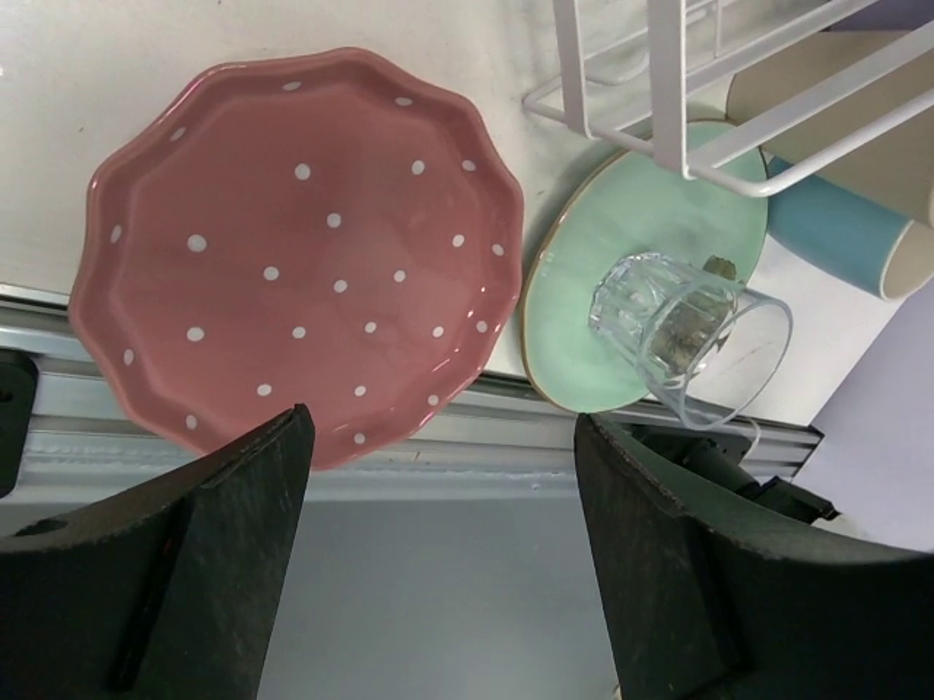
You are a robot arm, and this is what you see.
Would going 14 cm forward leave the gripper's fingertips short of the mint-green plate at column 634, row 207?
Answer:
Yes
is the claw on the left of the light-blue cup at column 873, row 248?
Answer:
Yes
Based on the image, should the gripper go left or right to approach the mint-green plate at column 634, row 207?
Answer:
Right
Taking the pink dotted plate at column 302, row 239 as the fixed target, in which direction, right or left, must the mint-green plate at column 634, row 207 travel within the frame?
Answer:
Left
